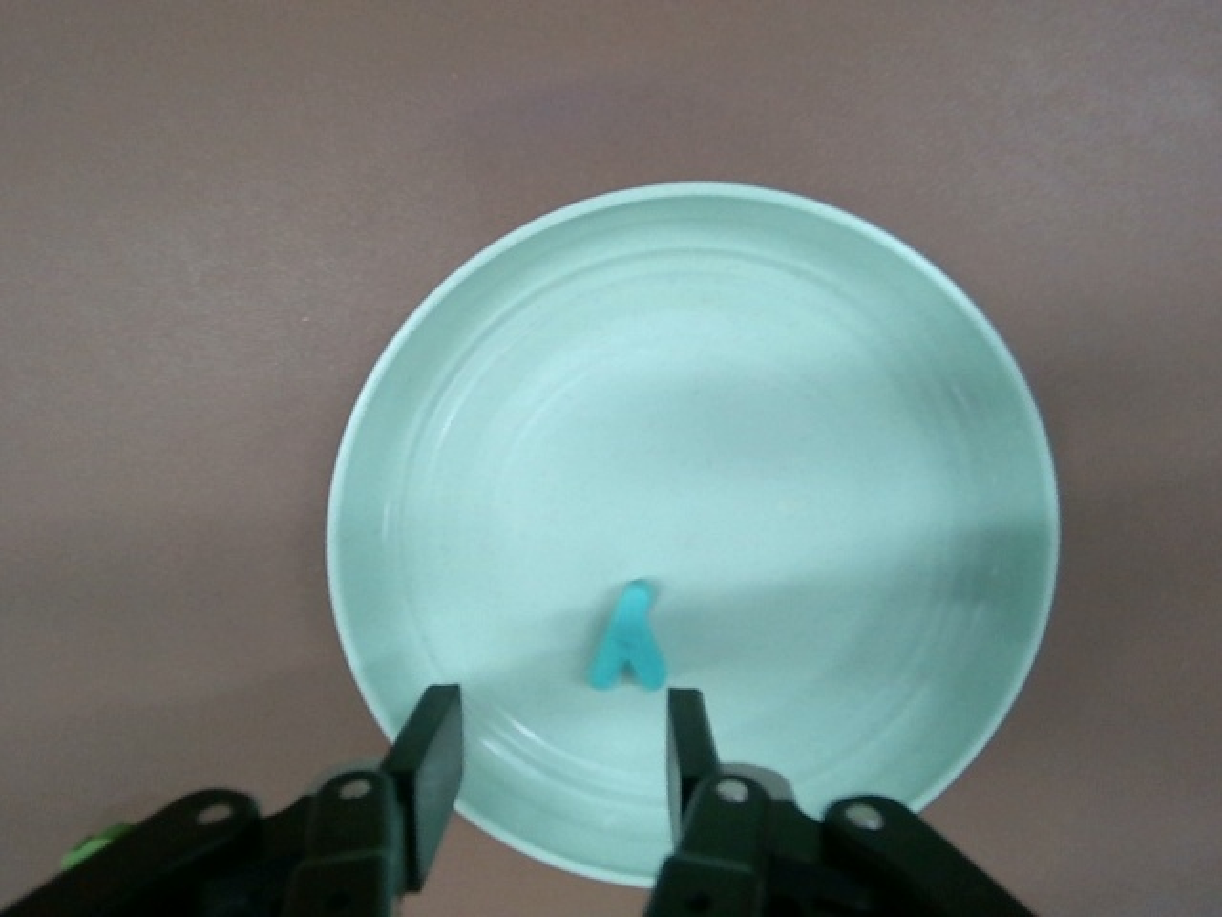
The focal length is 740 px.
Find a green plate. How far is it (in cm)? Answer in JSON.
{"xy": [715, 392], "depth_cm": 21.0}
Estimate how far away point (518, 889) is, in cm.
24.7
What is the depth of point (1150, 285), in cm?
21.0
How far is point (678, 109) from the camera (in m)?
0.205
